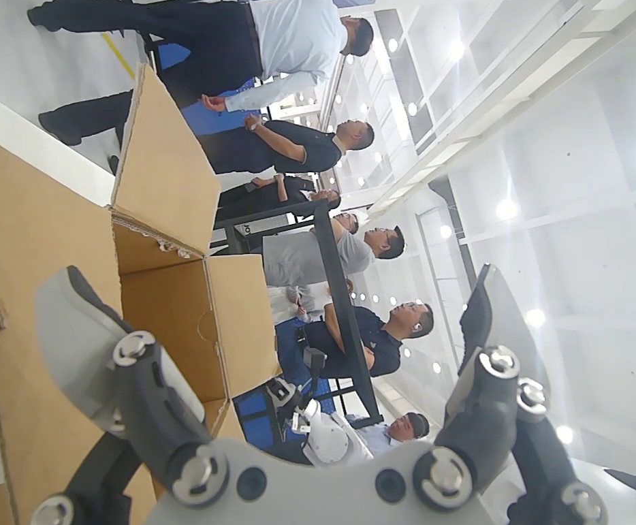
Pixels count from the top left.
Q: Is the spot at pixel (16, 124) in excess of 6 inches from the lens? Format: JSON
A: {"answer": true}
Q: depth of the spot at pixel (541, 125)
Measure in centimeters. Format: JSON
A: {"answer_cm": 428.7}
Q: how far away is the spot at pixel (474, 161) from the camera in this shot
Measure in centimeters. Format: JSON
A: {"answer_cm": 532.4}
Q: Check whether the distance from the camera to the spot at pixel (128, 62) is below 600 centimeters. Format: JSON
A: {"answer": true}
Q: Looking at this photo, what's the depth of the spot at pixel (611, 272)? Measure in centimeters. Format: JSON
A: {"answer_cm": 385.1}
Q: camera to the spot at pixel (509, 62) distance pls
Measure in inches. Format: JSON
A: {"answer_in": 160.5}
